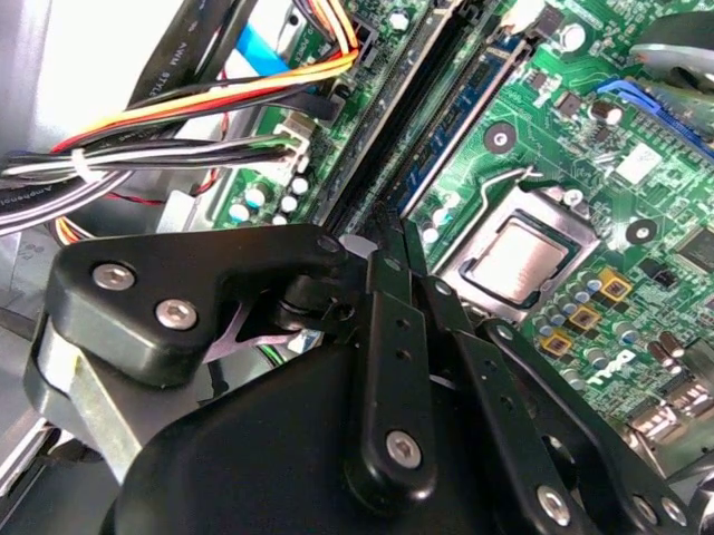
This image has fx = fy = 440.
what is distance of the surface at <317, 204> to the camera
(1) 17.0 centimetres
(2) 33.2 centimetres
(1) 17.0 centimetres
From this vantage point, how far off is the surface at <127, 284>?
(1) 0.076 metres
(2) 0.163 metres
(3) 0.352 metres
(1) 0.076 metres
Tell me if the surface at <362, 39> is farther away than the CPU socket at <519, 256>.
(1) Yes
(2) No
(2) No
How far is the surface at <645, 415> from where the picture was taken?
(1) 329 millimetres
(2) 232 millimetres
(2) 232 millimetres
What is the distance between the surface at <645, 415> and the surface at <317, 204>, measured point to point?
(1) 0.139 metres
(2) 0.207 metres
(2) 0.207 metres
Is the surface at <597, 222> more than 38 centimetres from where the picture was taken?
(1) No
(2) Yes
(1) No
